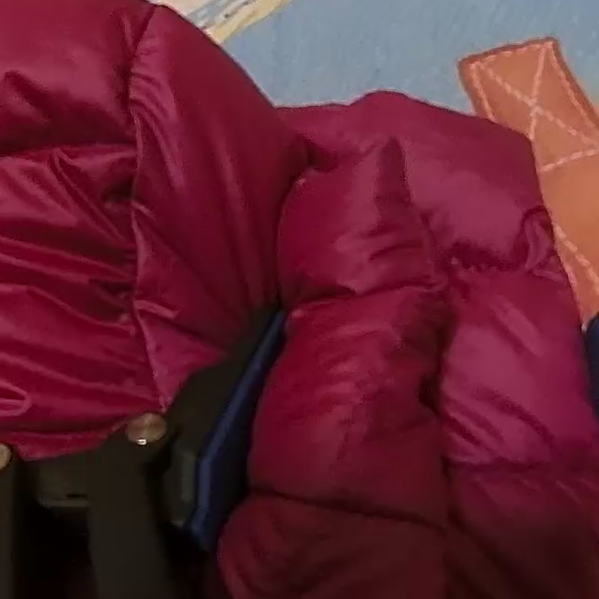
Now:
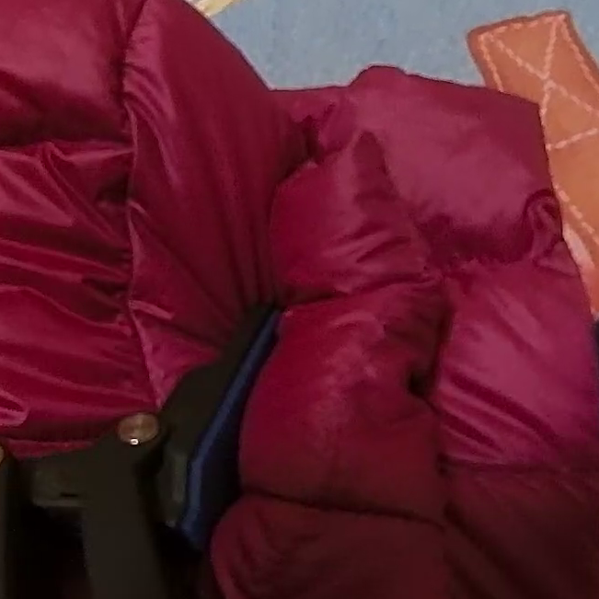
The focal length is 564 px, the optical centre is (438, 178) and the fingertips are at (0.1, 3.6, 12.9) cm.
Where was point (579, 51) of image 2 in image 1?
[565, 77]
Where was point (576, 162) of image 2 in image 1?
[560, 184]
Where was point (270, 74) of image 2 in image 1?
[273, 95]
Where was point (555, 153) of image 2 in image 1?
[542, 175]
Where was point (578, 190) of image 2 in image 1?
[562, 211]
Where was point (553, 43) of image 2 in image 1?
[541, 70]
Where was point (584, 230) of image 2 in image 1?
[567, 248]
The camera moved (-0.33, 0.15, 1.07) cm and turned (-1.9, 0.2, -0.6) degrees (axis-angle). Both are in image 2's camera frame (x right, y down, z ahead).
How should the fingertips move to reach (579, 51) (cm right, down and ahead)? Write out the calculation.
Same point in image 1: (565, 77)
Lens distortion: too large to triangulate
Estimated depth ≈ 21.2 cm
Right of the camera ≈ 5.5 cm
Down from the camera ≈ -5.0 cm
From the fingertips = (right, down, depth) - fingertips = (5.5, -5.0, 21.2) - (0.1, 3.6, 12.9) = (5.4, -8.6, 8.3) cm
Would closing now pinch that exact spot? no
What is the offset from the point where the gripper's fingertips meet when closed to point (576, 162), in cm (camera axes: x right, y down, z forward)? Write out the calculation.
Same point in image 1: (560, 184)
Lens distortion: small
Without the rotation = (560, 184) rotated by (1.9, -0.2, 0.6) degrees = (558, 167)
Parallax in x = 558 - 576 = -18 px
Pixels from centre = 558 - 438 = 120 px
Depth = (focal length * move right - pixels from centre * move ahead) / parallax = (564 * (-0.33) - 120 * 1.07) / (-18) = (-186.12 - 128.4) / (-18) = -314.52 / (-18) = 17.5 cm
Right of the camera = (x - centre x) * depth / focal length = (576 - 438) * 17.5 / 564 = 4.3 cm
Down from the camera = (y - centre y) * depth / focal length = (162 - 178) * 17.5 / 564 = -0.5 cm
From the fingertips = (right, down, depth) - fingertips = (4.3, -0.5, 17.5) - (0.1, 3.6, 12.9) = (4.2, -4.1, 4.6) cm
Would closing now pinch that exact spot? no
